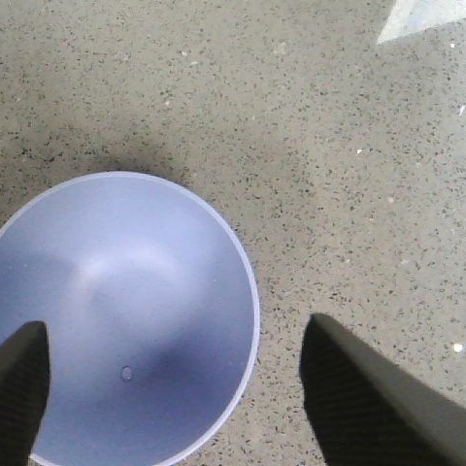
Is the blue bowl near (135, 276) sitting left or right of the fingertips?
Left
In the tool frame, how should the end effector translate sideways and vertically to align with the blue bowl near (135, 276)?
1.0 inches to the left / 2.7 inches down
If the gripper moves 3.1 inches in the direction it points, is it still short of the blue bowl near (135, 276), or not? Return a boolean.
True
